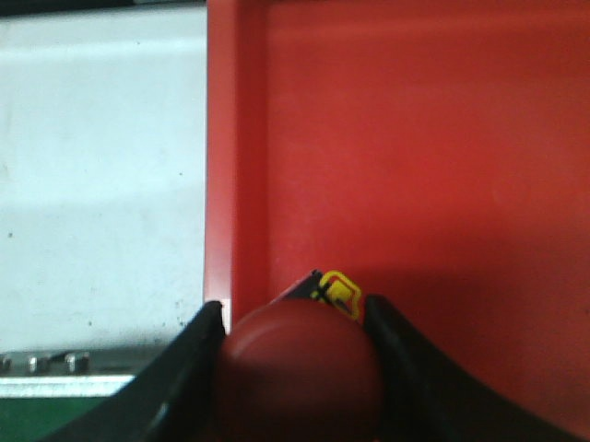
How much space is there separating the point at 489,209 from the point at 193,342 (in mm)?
170

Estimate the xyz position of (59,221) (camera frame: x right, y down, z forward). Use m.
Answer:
(-0.116, 0.006, 0.229)

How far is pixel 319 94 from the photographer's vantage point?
231mm

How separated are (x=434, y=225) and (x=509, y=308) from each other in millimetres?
49

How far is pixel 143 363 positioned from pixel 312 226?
0.336 ft

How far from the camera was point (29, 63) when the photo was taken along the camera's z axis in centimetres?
24.4

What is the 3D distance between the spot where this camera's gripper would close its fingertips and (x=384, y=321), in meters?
0.026

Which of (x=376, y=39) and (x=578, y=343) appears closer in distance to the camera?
(x=578, y=343)

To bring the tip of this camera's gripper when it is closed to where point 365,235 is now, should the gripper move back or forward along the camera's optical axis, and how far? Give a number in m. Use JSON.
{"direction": "forward", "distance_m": 0.101}

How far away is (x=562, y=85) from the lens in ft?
0.733

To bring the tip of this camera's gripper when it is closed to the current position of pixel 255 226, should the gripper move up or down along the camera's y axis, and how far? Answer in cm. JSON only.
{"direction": "up", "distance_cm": 2.4}

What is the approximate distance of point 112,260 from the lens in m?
0.224

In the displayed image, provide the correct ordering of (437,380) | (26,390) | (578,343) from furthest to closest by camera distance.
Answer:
(578,343) > (26,390) > (437,380)

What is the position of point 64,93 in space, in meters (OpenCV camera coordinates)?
(-0.119, -0.061, 0.240)

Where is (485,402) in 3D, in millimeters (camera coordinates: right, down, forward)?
(29, 29, 69)

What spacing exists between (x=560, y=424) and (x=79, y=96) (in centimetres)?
27.5

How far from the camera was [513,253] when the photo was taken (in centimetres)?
21.1

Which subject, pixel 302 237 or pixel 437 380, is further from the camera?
pixel 302 237

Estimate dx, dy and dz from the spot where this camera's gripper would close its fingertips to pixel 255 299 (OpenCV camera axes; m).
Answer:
(-0.019, 0.008, 0.085)

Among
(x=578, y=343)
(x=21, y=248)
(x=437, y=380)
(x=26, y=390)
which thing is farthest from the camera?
(x=21, y=248)

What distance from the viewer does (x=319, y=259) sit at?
0.217 m

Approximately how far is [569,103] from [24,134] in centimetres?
27.4

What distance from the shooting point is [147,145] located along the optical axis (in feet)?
0.763

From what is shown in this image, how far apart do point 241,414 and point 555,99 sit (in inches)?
8.42

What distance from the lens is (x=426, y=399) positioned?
0.232 feet

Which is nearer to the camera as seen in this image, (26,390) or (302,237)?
(26,390)

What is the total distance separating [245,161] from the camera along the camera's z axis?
0.203 meters
